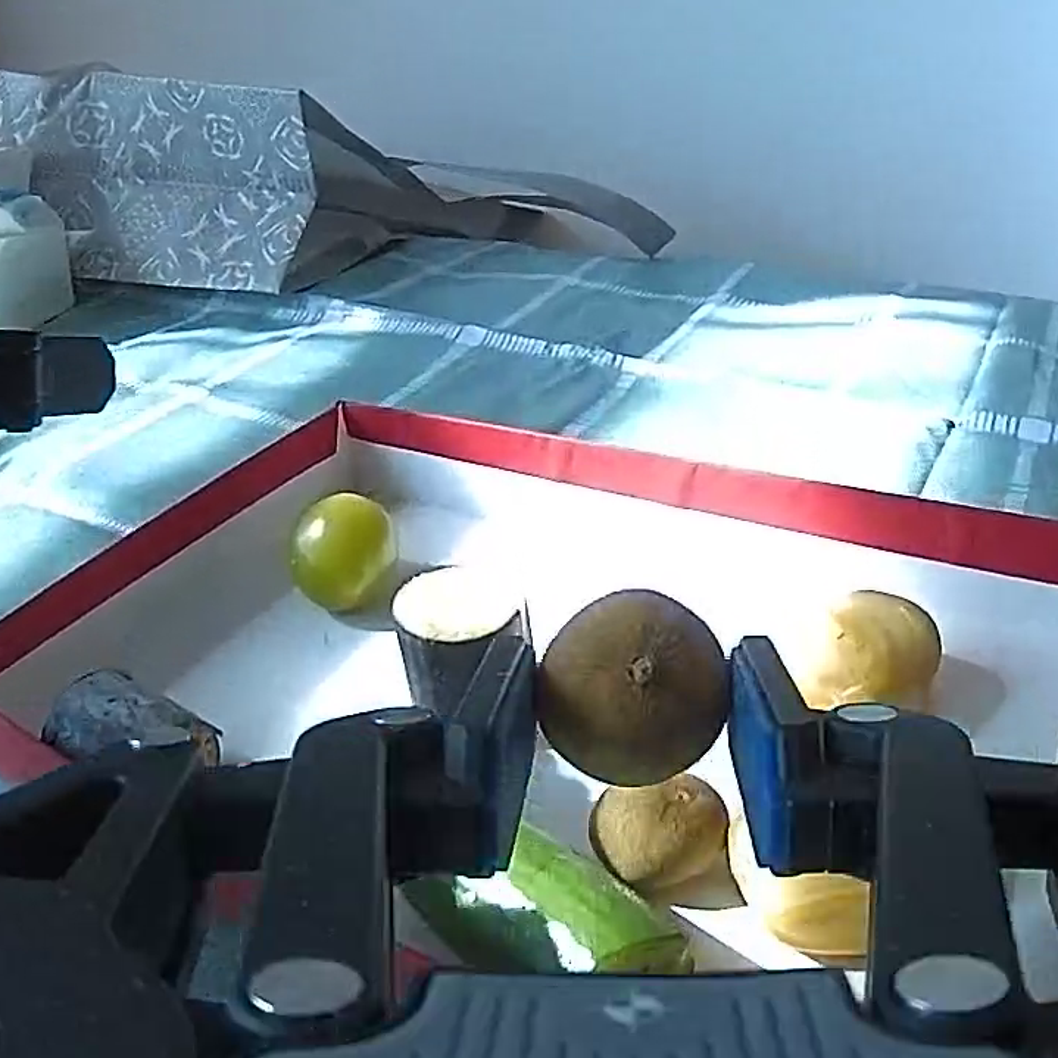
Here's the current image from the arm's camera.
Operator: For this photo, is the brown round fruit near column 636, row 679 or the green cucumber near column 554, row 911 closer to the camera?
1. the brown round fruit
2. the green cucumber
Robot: 1
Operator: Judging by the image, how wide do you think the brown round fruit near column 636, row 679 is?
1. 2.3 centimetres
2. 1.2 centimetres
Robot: 1
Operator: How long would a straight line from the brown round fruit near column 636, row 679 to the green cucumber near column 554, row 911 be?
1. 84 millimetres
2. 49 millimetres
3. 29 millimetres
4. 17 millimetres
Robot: 1
